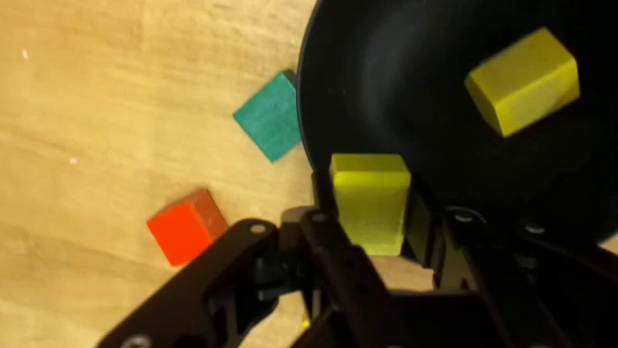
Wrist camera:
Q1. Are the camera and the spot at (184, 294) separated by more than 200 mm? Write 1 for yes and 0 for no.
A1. 0

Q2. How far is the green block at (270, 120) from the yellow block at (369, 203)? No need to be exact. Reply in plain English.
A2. Approximately 99 mm.

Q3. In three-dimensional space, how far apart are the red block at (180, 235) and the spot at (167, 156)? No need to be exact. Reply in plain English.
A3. My estimate is 55 mm.

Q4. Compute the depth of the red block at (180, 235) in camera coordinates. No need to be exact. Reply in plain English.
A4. The camera is 266 mm from the red block at (180, 235).

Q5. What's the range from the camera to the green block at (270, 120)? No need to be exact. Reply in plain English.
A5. 233 mm or so.

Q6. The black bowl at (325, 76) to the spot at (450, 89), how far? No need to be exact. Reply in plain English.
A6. Estimated: 80 mm.

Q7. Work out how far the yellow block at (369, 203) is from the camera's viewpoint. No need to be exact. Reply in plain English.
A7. It's 155 mm away.

